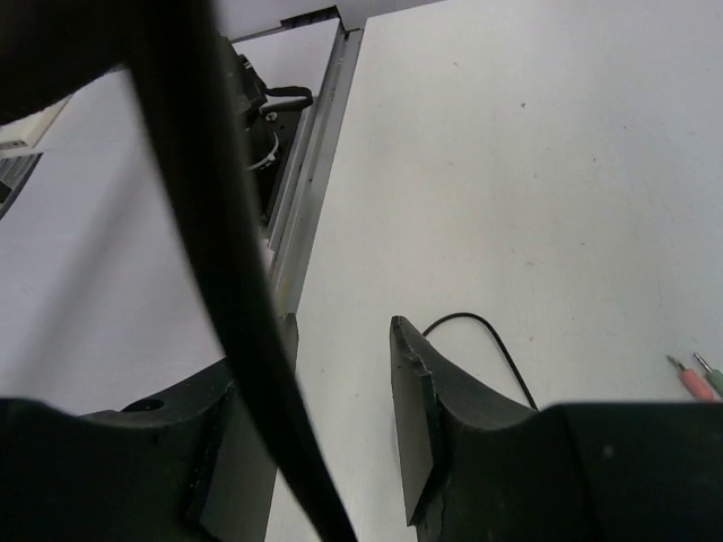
The point at (456, 108) has a depth from the camera of 49 cm.
The depth at the point at (546, 229) is 38 cm.
The picture puts the point at (554, 349) at a depth of 32 cm.
The z-distance from the camera to the point at (460, 67) is 53 cm.
The z-distance from the camera to the point at (109, 47) is 12 cm.
The point at (514, 150) lies at roughly 43 cm from the camera.
The depth at the point at (619, 89) is 44 cm.
